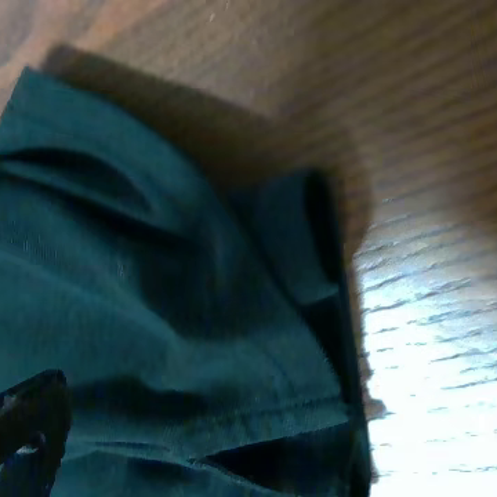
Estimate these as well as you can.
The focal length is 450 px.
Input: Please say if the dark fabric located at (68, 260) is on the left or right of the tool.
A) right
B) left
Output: B
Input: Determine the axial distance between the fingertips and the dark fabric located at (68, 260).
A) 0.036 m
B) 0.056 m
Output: B
